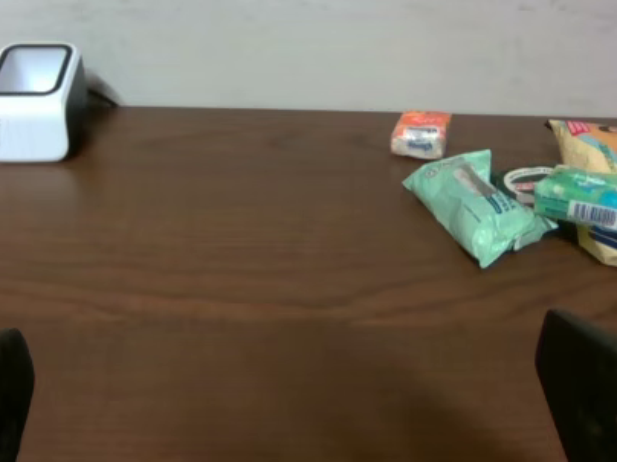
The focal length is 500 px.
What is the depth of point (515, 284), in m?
0.353
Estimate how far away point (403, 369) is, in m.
0.290
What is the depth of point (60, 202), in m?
0.433
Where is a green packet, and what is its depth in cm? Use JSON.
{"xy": [494, 226], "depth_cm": 36.4}
